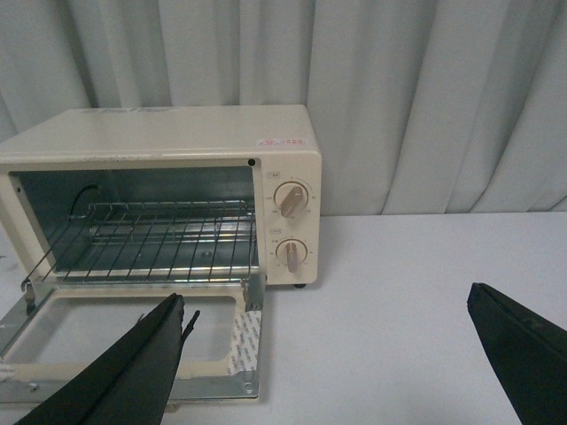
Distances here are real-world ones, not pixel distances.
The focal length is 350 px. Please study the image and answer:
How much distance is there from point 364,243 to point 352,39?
0.993 feet

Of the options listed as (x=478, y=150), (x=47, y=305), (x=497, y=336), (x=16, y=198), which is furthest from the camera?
(x=478, y=150)

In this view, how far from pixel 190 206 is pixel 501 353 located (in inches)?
20.89

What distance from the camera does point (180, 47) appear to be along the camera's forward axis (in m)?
0.472

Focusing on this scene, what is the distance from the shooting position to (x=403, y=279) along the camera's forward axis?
49.9 cm

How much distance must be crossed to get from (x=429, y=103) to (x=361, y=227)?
224 millimetres

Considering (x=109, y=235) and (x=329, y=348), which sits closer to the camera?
(x=329, y=348)

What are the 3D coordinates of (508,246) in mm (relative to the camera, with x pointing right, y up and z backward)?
(362, -48, -564)

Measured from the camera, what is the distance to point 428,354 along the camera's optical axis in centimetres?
39.1

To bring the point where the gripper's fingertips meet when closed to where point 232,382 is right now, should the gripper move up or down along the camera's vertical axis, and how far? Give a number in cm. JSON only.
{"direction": "down", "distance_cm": 13.2}

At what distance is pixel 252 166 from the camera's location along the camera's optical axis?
0.365 m

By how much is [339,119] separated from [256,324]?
327mm

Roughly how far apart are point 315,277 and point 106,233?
12.42 inches

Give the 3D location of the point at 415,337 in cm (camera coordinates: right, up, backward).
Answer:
(15.3, -14.2, -41.1)

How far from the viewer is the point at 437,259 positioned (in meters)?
0.537

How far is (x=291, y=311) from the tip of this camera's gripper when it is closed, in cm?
36.1

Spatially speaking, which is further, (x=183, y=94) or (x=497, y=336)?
(x=183, y=94)

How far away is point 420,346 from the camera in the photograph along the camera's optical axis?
1.312 feet

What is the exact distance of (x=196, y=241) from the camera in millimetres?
506

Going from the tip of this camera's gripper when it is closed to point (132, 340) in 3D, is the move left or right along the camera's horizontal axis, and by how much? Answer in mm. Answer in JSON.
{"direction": "left", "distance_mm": 42}

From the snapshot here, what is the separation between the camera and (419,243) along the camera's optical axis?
0.575 meters

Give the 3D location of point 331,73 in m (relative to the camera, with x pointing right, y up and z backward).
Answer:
(0.067, 0.201, -0.495)

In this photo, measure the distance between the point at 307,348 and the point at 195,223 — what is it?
25.5 cm

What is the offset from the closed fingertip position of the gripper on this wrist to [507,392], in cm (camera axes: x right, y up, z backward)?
(4.7, -2.1, 1.4)

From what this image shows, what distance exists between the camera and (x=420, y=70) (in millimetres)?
504

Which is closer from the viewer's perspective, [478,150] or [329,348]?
[329,348]

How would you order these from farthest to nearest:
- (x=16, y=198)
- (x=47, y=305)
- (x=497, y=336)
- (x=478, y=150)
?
(x=478, y=150) > (x=47, y=305) > (x=16, y=198) > (x=497, y=336)
